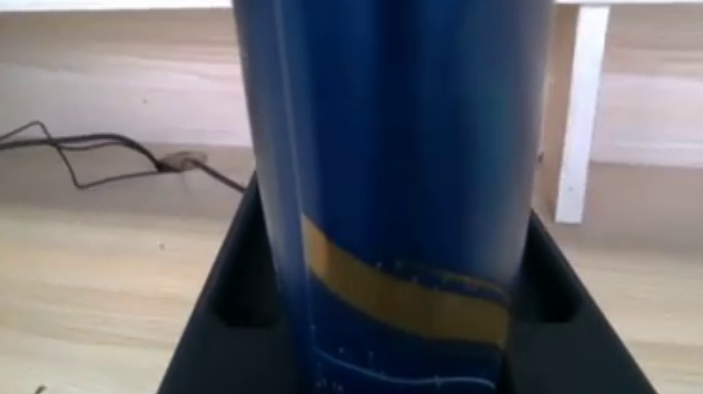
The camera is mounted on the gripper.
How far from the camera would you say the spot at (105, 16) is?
Roughly 52.8 cm

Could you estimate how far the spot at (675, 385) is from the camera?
Roughly 30.0 cm

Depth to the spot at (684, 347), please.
Roughly 32.0 cm

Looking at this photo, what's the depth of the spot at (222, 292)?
Roughly 8.3 cm

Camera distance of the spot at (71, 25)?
Roughly 53.8 cm

